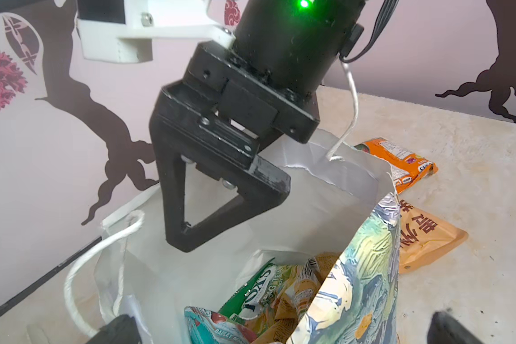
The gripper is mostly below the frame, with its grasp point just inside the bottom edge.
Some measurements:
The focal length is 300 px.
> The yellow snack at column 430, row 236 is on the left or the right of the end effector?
right
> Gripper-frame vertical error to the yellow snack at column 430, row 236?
18.8 cm down
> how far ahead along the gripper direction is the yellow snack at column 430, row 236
26.6 cm
